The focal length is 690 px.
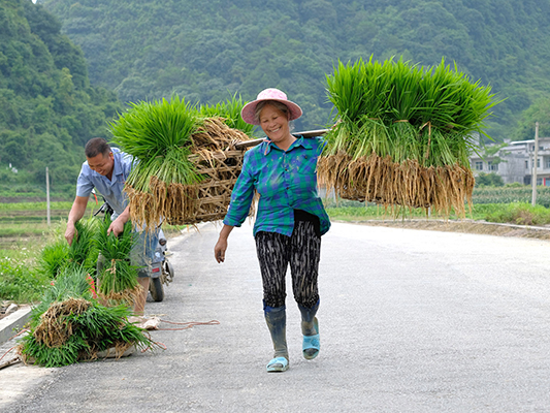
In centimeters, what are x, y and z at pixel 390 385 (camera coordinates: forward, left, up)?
(413, -69, -107)

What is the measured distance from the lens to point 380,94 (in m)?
4.71

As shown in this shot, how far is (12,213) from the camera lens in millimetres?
54391

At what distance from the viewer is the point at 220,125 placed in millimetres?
5878

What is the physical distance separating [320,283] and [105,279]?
13.6 feet

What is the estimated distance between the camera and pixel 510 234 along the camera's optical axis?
22283 millimetres

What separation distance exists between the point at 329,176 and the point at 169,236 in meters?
21.1

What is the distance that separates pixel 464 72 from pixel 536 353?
2075 mm

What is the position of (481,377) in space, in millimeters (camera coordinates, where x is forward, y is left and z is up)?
(4276, -1277, -1057)

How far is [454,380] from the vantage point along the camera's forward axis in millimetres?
4217

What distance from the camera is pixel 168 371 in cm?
477

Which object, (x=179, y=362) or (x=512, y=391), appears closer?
(x=512, y=391)

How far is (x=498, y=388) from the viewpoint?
4.00 metres

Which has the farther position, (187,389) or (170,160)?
(170,160)

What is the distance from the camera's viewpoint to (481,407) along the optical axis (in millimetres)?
3643

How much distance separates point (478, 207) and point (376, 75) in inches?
1813

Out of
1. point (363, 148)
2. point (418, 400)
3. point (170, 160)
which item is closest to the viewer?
point (418, 400)

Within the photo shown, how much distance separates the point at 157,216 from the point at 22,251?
10017 millimetres

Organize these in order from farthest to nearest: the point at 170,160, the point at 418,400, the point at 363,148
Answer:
the point at 170,160
the point at 363,148
the point at 418,400

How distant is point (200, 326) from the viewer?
658 centimetres

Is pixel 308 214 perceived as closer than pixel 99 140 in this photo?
Yes

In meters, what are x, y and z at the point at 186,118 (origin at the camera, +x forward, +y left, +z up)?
(5.66, 0.73, 0.72)

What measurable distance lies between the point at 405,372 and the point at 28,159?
258ft
